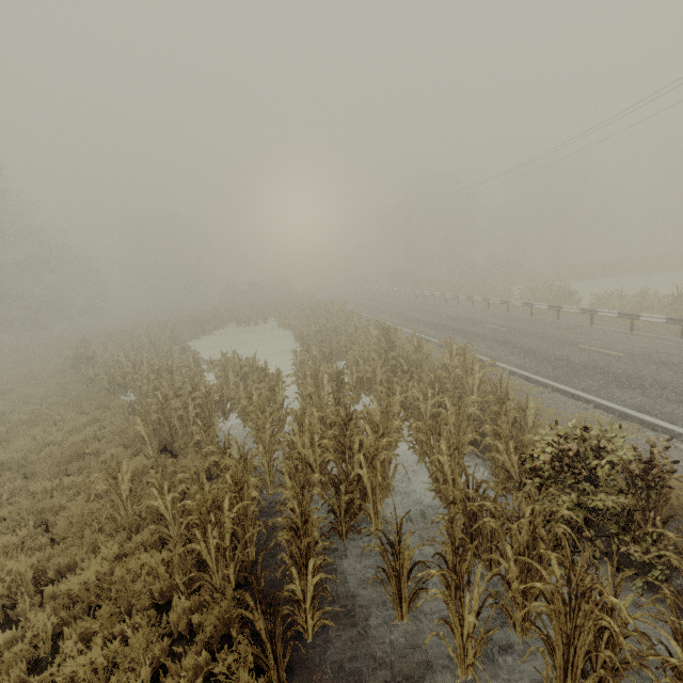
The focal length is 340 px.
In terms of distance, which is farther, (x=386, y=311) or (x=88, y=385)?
(x=386, y=311)

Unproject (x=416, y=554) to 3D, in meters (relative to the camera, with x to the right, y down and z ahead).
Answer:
(1.25, 3.55, 5.69)

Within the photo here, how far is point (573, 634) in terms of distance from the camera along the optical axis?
3465 mm

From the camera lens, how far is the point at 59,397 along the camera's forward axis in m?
15.3

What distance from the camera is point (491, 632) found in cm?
392

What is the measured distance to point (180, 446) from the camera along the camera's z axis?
30.4 ft

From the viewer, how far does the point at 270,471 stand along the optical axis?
7508 mm

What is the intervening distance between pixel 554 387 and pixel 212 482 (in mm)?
10019

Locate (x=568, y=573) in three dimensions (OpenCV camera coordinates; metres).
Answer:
(2.25, 2.30, 3.39)

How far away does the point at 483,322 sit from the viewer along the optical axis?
19.9 metres

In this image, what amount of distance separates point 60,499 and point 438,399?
8.89 meters

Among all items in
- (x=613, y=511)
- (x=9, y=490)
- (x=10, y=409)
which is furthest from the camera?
(x=10, y=409)

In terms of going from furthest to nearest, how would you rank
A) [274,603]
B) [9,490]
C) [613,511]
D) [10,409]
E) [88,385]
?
[88,385], [10,409], [9,490], [274,603], [613,511]

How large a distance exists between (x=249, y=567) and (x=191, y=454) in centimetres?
374

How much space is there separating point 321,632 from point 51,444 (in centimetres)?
1114

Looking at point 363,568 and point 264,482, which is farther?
point 264,482

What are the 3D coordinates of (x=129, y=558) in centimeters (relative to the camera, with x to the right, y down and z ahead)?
(-350, 359, 564)

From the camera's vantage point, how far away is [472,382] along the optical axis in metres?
9.26

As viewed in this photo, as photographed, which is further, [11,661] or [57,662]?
[11,661]

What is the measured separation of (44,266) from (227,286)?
26.7m

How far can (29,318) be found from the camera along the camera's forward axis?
106ft
